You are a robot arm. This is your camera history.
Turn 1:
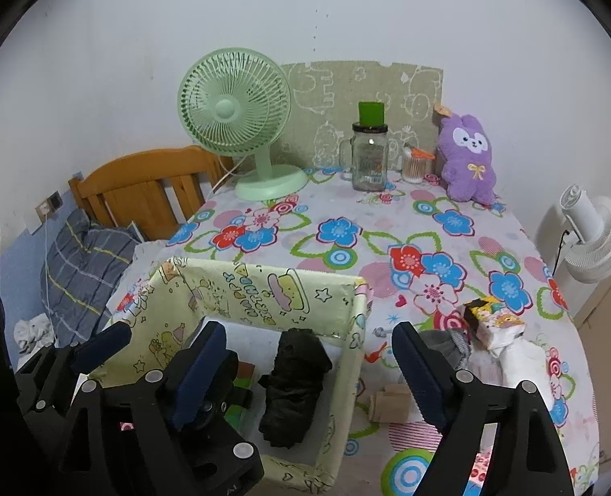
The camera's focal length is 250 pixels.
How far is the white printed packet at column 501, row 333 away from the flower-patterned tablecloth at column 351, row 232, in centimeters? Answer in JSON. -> {"estimate_cm": 27.3}
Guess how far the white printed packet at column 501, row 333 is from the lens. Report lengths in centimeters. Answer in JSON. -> {"estimate_cm": 17.5}
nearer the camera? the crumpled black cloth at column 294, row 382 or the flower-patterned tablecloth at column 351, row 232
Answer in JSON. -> {"estimate": "crumpled black cloth"}
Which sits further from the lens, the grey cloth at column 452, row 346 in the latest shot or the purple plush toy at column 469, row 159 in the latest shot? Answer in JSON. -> {"estimate": "purple plush toy"}
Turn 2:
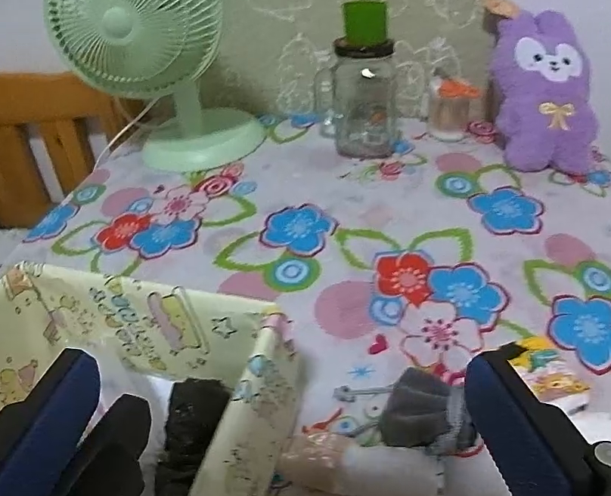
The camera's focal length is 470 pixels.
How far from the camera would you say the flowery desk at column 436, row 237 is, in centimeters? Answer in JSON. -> {"estimate_cm": 43.2}
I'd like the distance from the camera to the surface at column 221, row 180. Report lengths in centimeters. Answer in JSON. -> {"estimate_cm": 54.8}
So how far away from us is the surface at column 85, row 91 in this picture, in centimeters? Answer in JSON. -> {"estimate_cm": 69.0}
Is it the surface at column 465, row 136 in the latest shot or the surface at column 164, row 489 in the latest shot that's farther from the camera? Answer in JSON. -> {"estimate": "surface at column 465, row 136 in the latest shot"}
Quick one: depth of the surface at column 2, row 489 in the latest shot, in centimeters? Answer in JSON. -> {"estimate_cm": 6.2}
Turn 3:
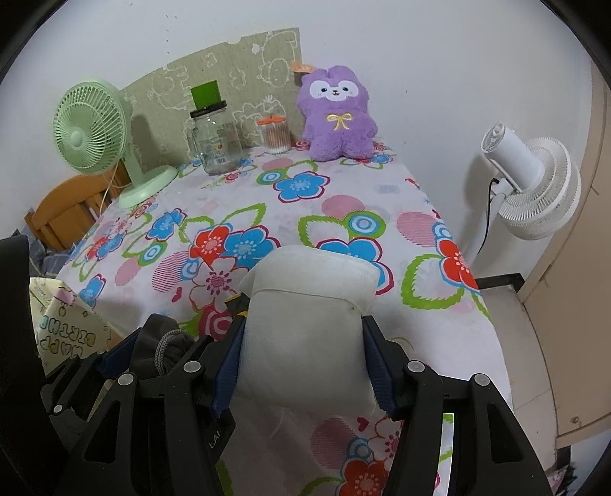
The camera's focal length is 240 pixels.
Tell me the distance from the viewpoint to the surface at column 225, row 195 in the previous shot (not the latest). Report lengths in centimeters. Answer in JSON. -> {"estimate_cm": 52.2}
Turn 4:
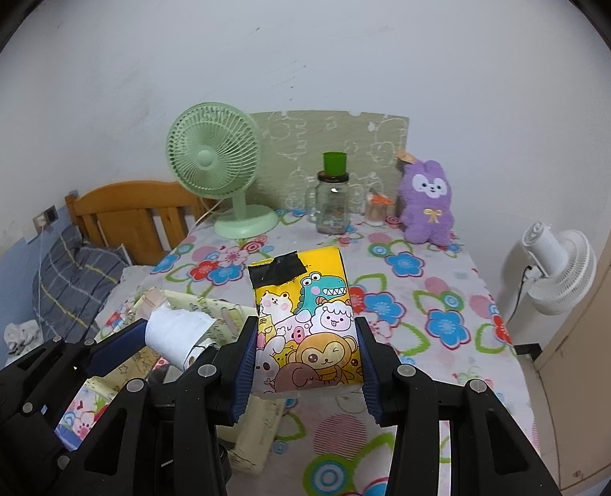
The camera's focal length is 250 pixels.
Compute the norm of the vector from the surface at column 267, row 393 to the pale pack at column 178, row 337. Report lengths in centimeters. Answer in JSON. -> {"estimate_cm": 6.2}
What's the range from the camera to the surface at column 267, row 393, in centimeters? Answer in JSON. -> {"estimate_cm": 9.0}
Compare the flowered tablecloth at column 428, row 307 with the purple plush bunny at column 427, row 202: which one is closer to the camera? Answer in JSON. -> {"estimate": "flowered tablecloth"}
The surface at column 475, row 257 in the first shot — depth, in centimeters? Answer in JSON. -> {"estimate_cm": 32.4}
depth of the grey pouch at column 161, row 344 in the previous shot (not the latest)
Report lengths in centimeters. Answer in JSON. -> {"estimate_cm": 12.4}
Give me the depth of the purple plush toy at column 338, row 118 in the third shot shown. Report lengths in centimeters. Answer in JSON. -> {"estimate_cm": 35.0}
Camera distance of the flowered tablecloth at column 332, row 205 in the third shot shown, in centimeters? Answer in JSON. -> {"estimate_cm": 29.0}
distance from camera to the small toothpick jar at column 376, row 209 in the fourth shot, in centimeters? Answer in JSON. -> {"estimate_cm": 59.0}
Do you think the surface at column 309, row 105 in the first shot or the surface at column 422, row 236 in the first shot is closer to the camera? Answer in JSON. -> {"estimate": "surface at column 422, row 236 in the first shot"}
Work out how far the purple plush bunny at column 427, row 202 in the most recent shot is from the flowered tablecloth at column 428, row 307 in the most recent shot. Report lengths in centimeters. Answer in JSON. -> {"estimate_cm": 26.2}
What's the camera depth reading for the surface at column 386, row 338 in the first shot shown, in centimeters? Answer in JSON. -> {"estimate_cm": 24.6}
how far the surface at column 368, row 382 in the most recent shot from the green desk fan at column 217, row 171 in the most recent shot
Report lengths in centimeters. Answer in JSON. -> {"estimate_cm": 47.1}
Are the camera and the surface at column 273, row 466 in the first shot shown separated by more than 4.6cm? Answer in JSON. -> {"estimate": true}
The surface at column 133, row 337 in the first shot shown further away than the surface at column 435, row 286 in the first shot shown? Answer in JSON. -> {"estimate": false}
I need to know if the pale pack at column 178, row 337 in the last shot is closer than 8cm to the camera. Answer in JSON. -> {"estimate": false}
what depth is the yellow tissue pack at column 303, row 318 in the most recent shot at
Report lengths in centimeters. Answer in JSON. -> {"estimate_cm": 10.6}
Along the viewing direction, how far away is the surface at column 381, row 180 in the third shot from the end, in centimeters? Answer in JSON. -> {"estimate_cm": 51.9}
